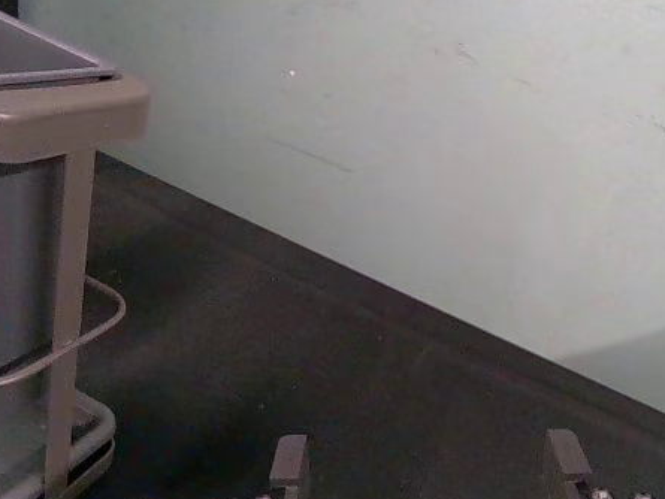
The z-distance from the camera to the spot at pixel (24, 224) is 171 mm.
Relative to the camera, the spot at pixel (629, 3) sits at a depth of 550 mm.
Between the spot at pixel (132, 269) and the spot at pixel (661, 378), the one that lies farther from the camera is the spot at pixel (661, 378).
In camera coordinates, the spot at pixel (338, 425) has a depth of 316 mm.
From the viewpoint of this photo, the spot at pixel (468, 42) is 626 mm away.
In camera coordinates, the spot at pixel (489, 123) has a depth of 650 mm.
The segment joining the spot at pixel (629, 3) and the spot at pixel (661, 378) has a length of 438 mm.
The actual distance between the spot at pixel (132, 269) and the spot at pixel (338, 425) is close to 164 mm.
